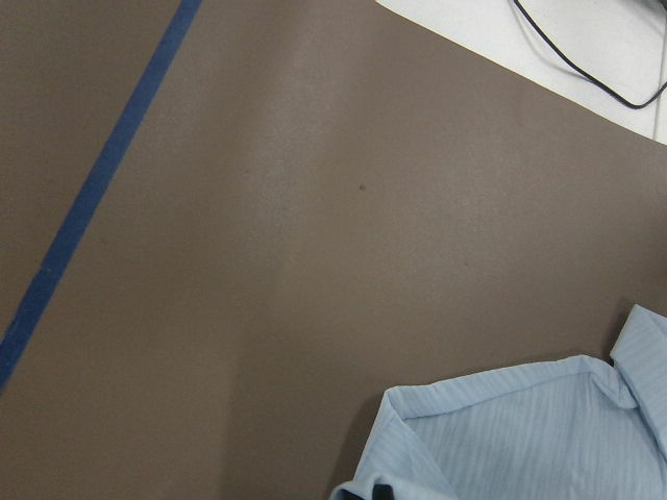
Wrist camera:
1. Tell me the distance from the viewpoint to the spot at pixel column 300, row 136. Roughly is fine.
26 centimeters
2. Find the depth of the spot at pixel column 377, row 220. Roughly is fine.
26 centimeters
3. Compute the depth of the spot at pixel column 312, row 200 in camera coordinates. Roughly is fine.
25 centimeters
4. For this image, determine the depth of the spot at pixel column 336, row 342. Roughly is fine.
24 centimeters
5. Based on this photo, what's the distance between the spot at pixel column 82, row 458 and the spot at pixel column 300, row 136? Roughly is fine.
18 centimeters
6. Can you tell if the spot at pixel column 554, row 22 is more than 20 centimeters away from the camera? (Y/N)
Y
